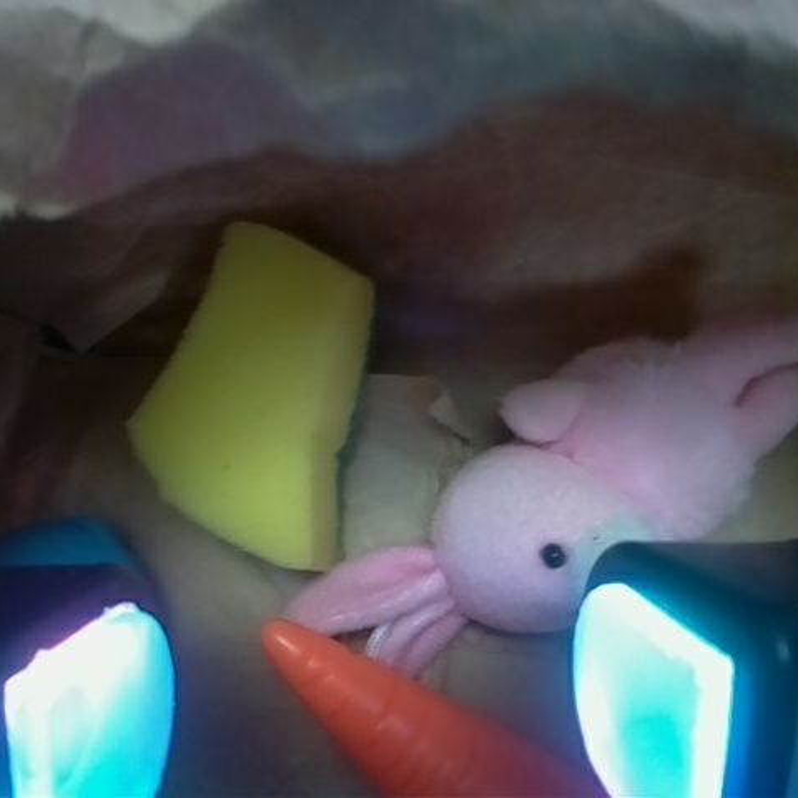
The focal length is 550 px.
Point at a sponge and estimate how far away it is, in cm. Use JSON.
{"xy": [240, 428], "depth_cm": 9.7}
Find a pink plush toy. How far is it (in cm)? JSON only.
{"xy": [642, 441], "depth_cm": 9.8}
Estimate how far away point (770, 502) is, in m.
0.12
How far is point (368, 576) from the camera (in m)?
0.10
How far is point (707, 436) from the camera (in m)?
0.10
